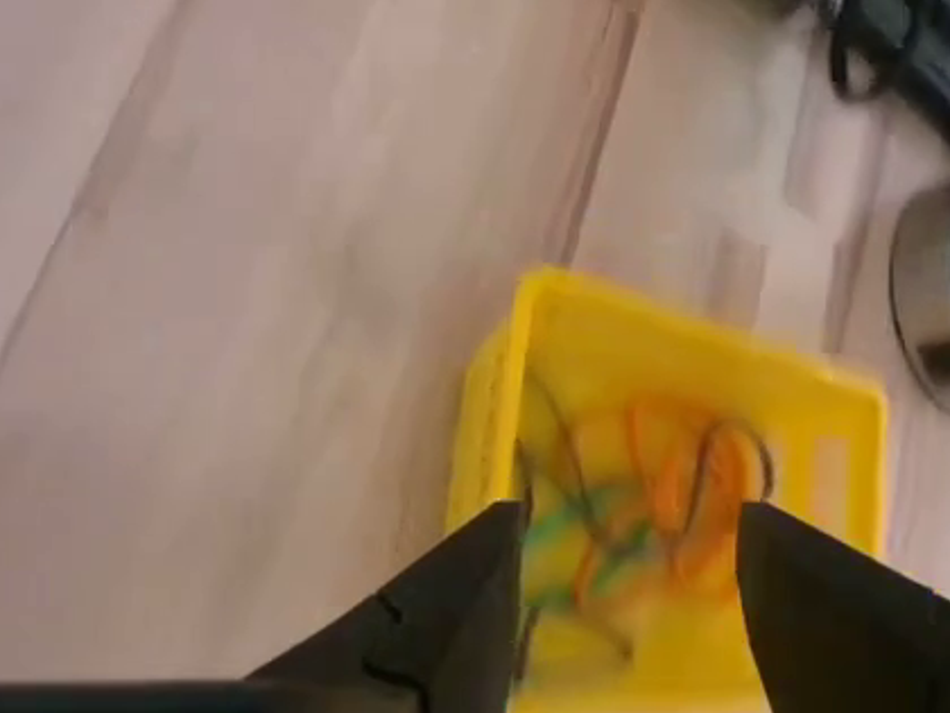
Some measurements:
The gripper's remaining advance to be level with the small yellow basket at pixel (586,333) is 12.8 centimeters.
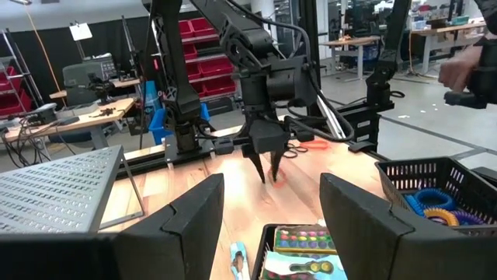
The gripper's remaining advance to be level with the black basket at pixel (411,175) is 25.9 centimeters.
